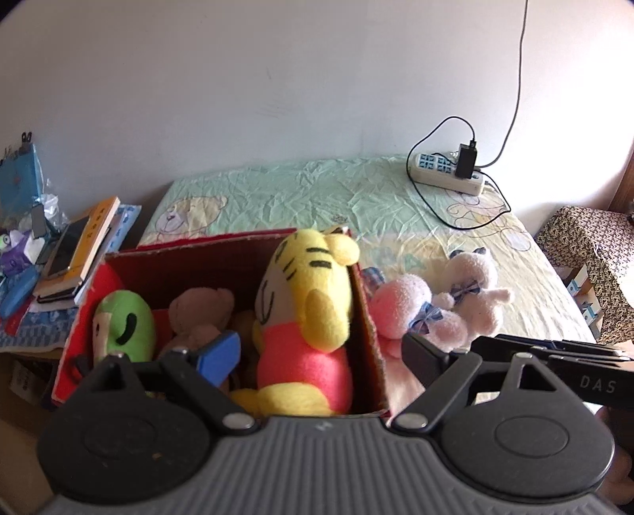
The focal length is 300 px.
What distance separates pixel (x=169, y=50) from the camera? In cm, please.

42.9

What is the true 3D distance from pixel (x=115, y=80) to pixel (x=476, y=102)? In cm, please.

86.9

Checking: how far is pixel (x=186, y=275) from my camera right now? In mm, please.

312

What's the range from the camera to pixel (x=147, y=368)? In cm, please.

8.0

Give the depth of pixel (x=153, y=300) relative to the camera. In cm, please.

33.3

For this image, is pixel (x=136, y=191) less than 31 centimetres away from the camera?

no

